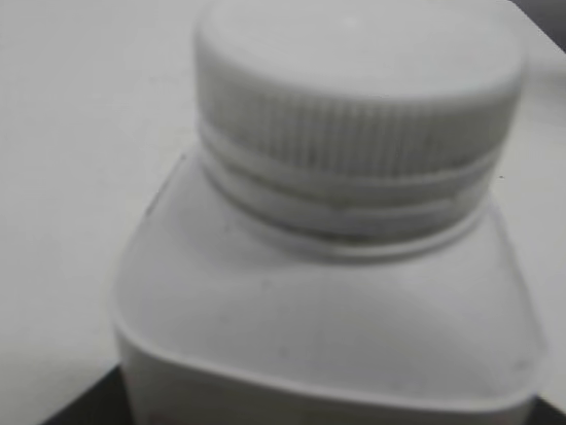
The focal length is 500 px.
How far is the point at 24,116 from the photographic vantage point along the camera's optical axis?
276mm

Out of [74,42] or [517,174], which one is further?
[74,42]

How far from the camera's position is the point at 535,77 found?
0.37 meters

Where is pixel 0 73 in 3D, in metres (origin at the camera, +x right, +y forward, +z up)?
(-0.173, 0.313, 0.085)

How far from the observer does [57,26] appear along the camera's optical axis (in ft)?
1.25

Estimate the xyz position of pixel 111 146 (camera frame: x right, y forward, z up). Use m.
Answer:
(-0.088, 0.260, 0.034)

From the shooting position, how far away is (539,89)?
1.157 ft

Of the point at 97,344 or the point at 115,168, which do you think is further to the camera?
the point at 115,168

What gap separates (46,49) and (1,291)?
0.23 m

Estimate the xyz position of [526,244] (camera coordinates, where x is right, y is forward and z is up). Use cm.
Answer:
(10.7, 22.2, -1.4)

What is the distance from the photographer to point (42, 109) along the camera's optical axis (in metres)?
0.28

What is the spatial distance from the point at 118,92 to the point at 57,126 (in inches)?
1.94

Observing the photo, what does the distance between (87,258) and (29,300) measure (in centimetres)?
2.6

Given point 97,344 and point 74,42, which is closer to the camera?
point 97,344

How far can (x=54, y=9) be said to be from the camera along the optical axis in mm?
405

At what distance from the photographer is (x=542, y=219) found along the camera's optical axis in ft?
0.78

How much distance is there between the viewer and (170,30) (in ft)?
1.29

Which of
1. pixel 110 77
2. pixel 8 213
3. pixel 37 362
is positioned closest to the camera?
pixel 37 362

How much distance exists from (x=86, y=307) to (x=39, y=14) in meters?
0.31

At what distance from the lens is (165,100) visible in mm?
305

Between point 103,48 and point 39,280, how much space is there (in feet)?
0.73

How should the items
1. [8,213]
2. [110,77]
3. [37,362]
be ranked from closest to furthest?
[37,362], [8,213], [110,77]

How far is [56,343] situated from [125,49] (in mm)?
250
